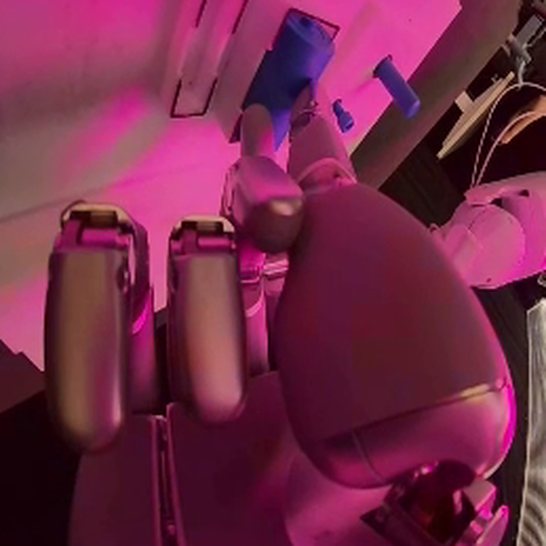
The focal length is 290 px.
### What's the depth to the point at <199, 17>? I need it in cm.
Around 8.0 cm.

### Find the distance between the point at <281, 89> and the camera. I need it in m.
I'd say 0.114 m.

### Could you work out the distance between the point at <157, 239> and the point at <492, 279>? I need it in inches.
Close to 14.2 in.

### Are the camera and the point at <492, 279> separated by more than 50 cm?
no

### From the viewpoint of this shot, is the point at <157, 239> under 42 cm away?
yes

